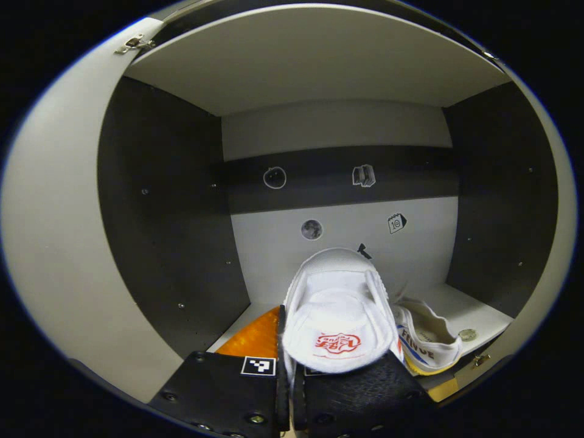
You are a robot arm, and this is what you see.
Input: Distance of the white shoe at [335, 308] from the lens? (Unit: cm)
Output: 11.5 cm.
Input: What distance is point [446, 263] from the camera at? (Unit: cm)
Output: 33.7 cm.
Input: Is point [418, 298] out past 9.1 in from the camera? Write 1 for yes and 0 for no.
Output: 1
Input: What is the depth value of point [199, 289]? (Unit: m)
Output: 0.235 m.
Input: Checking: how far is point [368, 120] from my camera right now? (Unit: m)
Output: 0.303 m.
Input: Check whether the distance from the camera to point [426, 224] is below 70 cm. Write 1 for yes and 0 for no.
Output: 1
